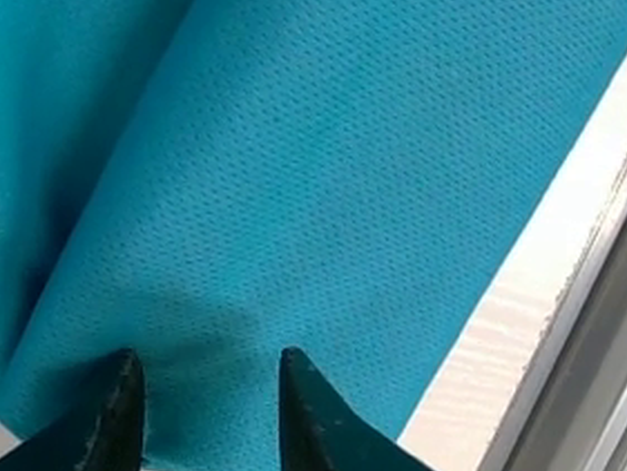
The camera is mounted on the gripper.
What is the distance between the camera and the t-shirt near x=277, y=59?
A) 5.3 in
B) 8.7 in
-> A) 5.3 in
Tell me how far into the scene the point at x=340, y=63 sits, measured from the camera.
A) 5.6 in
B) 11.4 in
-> A) 5.6 in
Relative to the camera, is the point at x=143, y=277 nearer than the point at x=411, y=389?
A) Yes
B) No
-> A) Yes
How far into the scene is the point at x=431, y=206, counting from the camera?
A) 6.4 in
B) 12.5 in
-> A) 6.4 in
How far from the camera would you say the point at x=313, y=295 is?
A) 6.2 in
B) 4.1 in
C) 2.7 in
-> A) 6.2 in
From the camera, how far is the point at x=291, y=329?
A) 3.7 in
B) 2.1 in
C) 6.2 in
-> C) 6.2 in
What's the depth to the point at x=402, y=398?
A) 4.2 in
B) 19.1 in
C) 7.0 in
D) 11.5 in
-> C) 7.0 in
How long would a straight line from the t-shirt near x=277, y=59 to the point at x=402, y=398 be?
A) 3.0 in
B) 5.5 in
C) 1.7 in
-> A) 3.0 in
